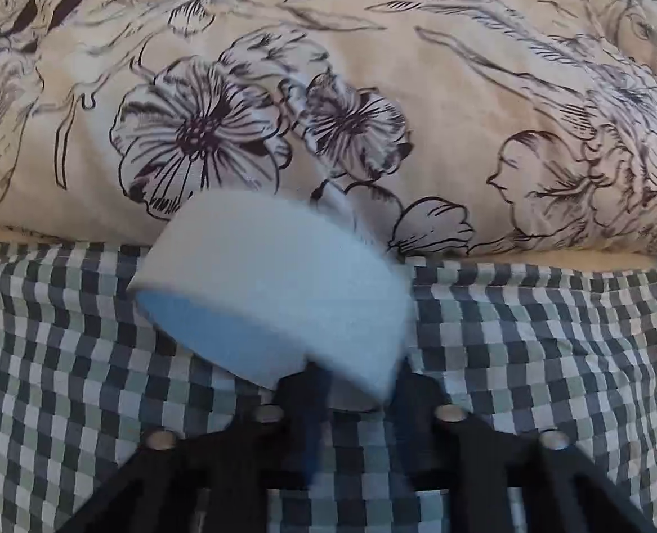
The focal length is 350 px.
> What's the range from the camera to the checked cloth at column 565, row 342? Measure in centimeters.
13.2
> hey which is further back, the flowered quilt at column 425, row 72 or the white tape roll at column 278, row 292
flowered quilt
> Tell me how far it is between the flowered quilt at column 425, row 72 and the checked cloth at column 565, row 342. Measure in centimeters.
13.8
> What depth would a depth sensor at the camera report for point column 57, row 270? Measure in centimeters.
12.4
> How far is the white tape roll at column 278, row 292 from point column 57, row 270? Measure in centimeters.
13.0
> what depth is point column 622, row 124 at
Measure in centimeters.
12.8
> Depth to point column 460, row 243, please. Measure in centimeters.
14.0
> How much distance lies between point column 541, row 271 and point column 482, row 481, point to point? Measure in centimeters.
13.1
